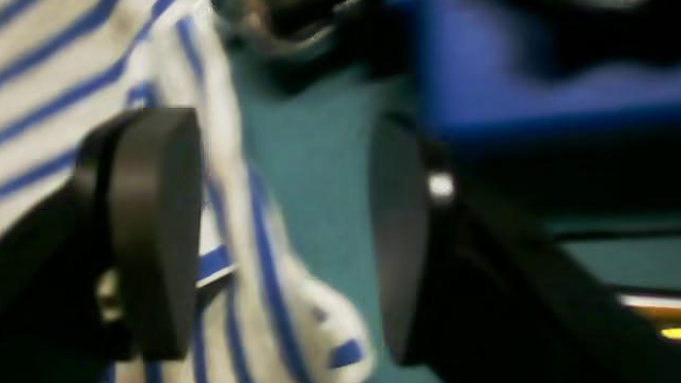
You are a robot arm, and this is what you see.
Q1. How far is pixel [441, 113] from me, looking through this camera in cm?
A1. about 14.7 centimetres

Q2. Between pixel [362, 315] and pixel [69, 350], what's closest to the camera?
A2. pixel [69, 350]

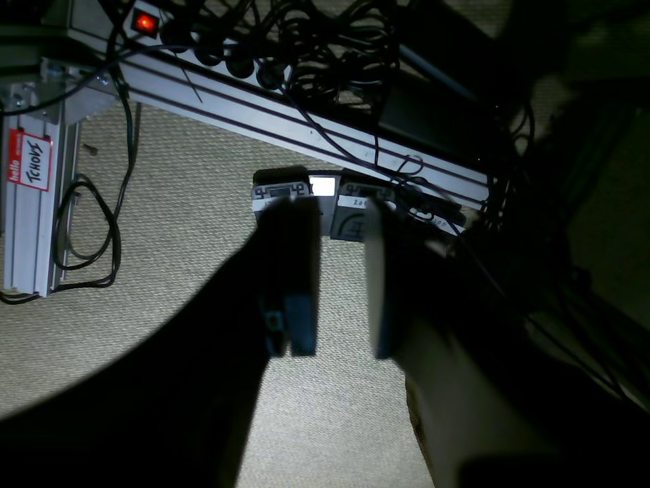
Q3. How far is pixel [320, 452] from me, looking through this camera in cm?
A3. about 83.2 centimetres

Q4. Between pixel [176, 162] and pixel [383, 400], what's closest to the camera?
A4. pixel [176, 162]

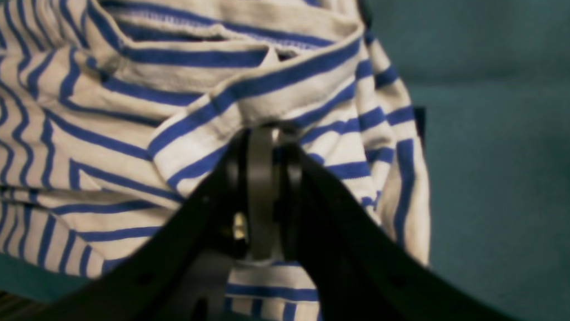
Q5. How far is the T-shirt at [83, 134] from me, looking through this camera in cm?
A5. about 15.3 centimetres

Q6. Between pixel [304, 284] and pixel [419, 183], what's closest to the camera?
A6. pixel [419, 183]

